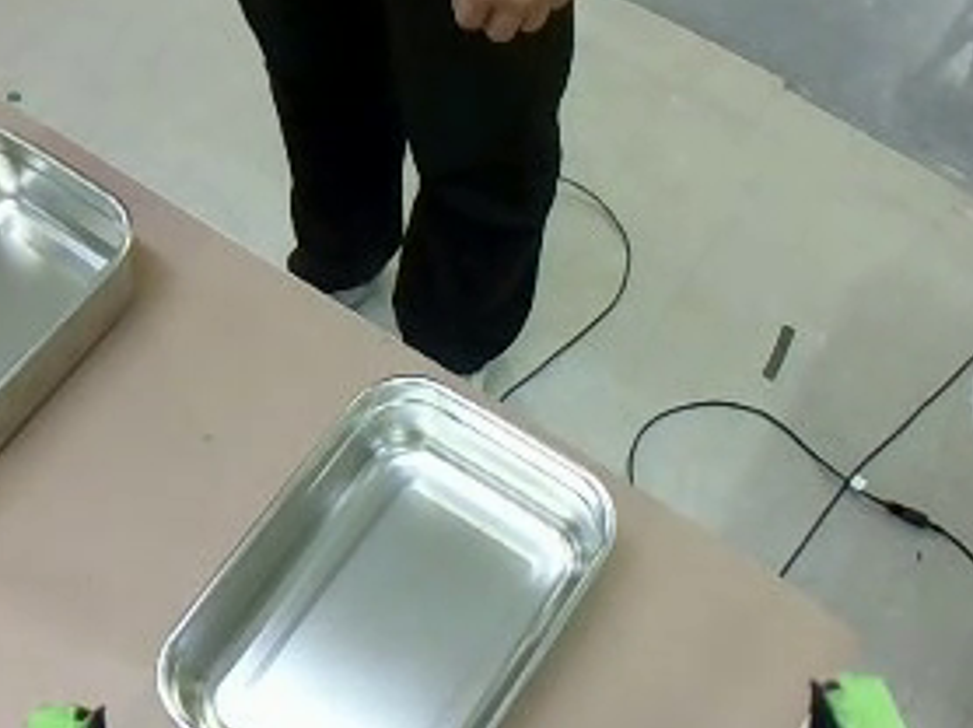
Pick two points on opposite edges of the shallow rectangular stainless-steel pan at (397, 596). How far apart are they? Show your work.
True size ≈ 13.2 cm
Edge pixels: (264, 516), (515, 695)
Size in the image = √((515 − 264)² + (695 − 516)²) = 308 px
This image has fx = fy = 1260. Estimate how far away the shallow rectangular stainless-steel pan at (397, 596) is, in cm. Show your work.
Depth = focal length × true size ÷ size in the image = 1260 × 13.2 ÷ 308 = 54.0 cm
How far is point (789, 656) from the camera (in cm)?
54.9
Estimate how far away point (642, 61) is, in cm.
187.6
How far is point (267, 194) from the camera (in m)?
1.76
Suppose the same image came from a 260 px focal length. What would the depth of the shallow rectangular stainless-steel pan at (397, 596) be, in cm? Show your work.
Depth = focal length × true size ÷ size in the image = 260 × 13.2 ÷ 308 = 11.1 cm
